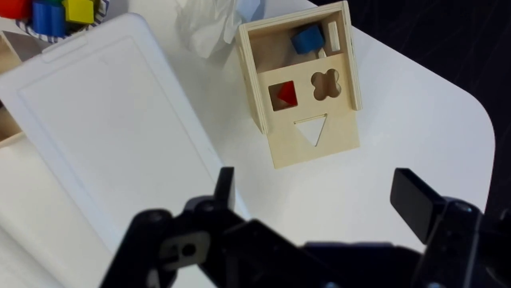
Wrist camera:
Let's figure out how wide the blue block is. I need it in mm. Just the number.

34

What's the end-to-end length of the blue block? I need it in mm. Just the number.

48

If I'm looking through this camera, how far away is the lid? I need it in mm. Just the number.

395

